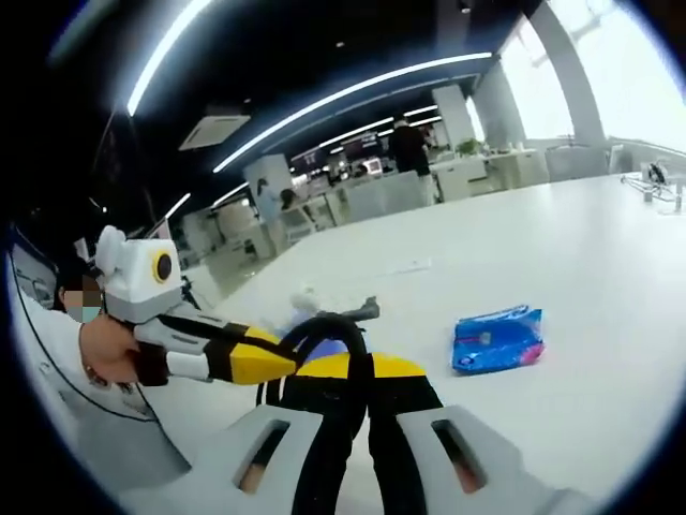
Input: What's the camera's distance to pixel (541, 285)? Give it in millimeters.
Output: Its depth is about 298 mm.
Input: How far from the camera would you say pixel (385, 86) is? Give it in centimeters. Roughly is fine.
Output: Roughly 394 cm from the viewpoint.
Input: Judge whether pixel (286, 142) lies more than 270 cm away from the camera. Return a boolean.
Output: True
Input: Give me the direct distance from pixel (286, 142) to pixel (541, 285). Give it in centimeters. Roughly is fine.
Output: Straight line: 574 cm.
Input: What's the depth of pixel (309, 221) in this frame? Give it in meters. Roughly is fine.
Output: It's about 2.98 m away.
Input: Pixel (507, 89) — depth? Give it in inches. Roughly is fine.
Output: It's 110 in away.
